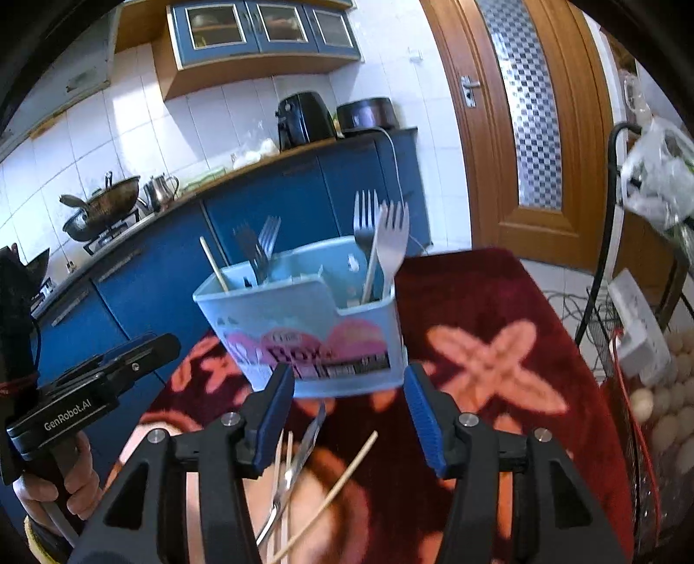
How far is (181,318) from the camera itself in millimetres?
661

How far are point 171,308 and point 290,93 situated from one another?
1367 mm

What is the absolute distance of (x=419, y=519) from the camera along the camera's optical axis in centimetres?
14.0

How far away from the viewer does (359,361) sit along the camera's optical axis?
24.3cm

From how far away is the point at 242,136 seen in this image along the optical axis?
108.7 cm

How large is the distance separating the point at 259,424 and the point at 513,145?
148.0cm

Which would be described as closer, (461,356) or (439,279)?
(461,356)

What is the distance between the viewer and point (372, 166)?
111.5 cm

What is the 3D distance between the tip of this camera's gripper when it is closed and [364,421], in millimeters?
131

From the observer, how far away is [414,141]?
4.329ft

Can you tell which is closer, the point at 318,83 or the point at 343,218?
the point at 343,218

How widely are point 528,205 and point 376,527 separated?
151.0 centimetres

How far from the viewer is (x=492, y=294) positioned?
1.091 ft

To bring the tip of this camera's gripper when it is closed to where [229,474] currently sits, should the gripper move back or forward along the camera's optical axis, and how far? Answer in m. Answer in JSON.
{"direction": "back", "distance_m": 0.078}

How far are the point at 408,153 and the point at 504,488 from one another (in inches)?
60.23

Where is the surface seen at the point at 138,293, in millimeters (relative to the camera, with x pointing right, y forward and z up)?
(-558, 547, 21)

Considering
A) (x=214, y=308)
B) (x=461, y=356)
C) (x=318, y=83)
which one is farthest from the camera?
(x=318, y=83)

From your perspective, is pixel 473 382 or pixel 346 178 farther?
pixel 346 178

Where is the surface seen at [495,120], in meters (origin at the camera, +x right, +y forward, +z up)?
(0.735, 0.938, 0.896)

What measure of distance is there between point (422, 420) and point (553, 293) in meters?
1.365

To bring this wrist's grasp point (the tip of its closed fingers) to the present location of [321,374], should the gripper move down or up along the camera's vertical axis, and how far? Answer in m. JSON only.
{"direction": "down", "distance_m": 0.036}

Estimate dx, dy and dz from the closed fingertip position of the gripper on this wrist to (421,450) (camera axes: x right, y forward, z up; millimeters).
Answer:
(60, 62, -88)

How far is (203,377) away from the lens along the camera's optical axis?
34.4 centimetres

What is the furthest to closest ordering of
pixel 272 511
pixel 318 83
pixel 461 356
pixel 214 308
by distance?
pixel 318 83 → pixel 461 356 → pixel 214 308 → pixel 272 511

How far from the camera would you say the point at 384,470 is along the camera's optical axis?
18.4 centimetres

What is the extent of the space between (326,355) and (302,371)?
3.7cm

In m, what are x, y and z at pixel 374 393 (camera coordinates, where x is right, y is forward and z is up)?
(0.027, 0.263, -0.095)
